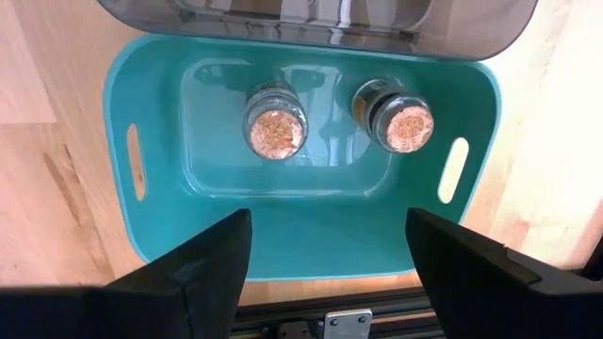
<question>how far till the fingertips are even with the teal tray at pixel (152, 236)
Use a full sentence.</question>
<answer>The remaining forward travel before the fingers are even with the teal tray at pixel (152, 236) is 65 mm.</answer>
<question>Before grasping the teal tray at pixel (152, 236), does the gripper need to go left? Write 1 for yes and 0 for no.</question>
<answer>1</answer>
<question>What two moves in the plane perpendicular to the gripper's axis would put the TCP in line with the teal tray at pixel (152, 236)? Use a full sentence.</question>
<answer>The sideways and vertical offset from the gripper's axis to the teal tray at pixel (152, 236) is 103 mm left and 49 mm down.</answer>
